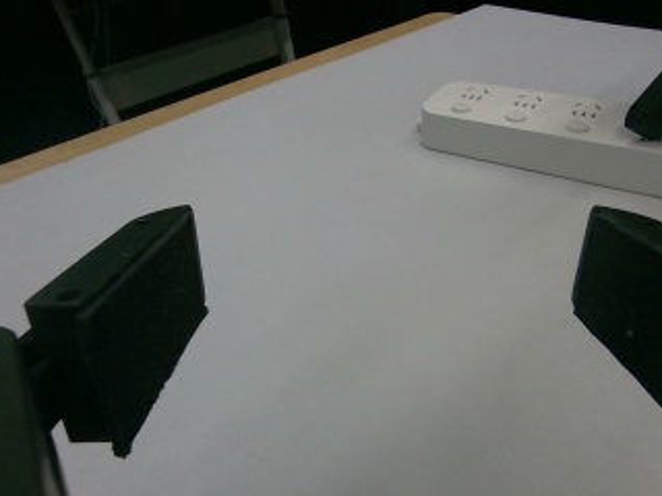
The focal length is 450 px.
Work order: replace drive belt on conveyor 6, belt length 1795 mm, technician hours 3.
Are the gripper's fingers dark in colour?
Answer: Yes, they are.
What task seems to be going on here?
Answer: A gripper working over a table
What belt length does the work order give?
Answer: The work order gives a belt length of 1795 mm.
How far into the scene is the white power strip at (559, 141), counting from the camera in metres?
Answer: About 0.30 meters.
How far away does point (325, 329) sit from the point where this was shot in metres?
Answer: About 0.24 meters.
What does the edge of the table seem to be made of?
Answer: Wood or a wood-like material
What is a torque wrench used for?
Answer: A torque wrench is used to tighten a bolt or nut to a set torque.
